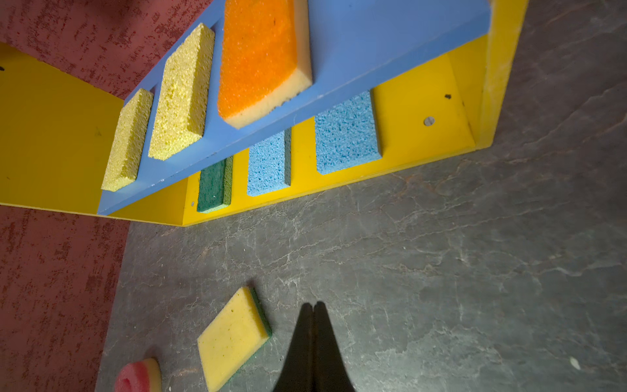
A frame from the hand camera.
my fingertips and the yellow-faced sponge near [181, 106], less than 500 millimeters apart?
Yep.
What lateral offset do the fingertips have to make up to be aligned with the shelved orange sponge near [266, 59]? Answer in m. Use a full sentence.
The lateral shift required before the jaws line up with the shelved orange sponge near [266, 59] is 0.024 meters to the left.
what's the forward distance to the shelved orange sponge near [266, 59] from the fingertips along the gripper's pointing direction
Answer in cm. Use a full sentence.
Looking down the gripper's axis, the fingertips are behind the shelved orange sponge near [266, 59] by 9.3 centimeters.
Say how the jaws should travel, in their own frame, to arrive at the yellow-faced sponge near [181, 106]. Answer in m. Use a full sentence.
Using the gripper's own axes, the move from the fingertips to the yellow-faced sponge near [181, 106] is 0.115 meters to the left, 0.061 meters up and 0.154 meters forward.
